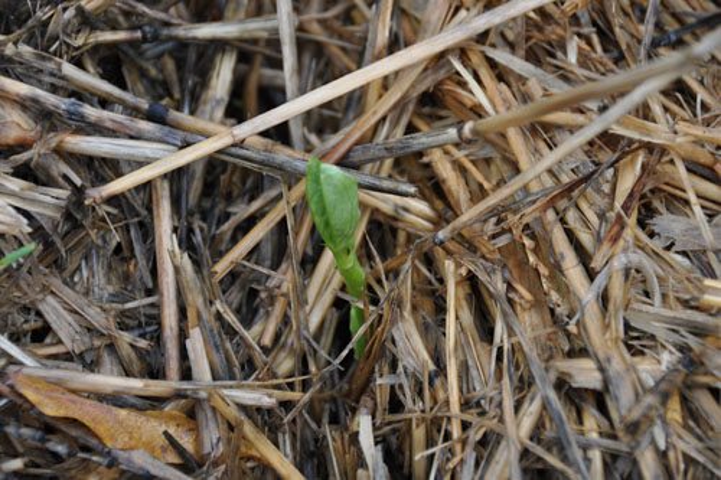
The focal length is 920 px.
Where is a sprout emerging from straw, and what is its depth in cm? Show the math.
Location: (339, 229)
Endpoints: (317, 159), (361, 356)
Size in the image = √((361 − 317)² + (356 − 159)²) = 202 px
Physical size ≈ 5.1 cm
Depth = focal length × physical size / size in the image = 920 × 5.1 / 202 = 23.2 cm
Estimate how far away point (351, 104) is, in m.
0.287
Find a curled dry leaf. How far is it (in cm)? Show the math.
Location: (113, 420)
Endpoints: (15, 387), (196, 447)
Size in the image = √((196 − 15)² + (447 − 387)²) = 191 px
Physical size ≈ 4.7 cm
Depth = focal length × physical size / size in the image = 920 × 4.7 / 191 = 22.6 cm
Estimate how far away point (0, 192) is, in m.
0.243
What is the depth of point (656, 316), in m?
0.226
